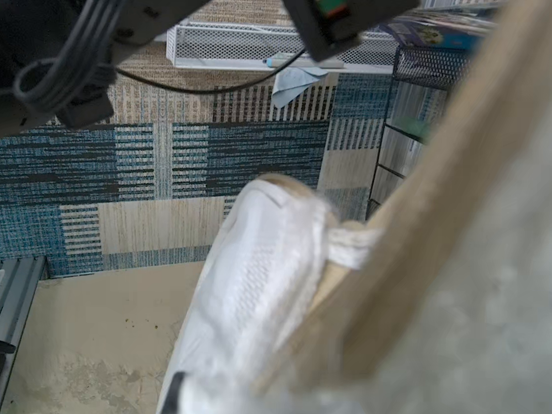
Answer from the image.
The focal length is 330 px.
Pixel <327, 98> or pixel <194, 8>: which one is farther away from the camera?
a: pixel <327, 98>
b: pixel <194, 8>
a
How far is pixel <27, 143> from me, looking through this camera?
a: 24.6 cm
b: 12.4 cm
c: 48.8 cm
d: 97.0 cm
c
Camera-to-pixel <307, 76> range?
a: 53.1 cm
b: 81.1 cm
a
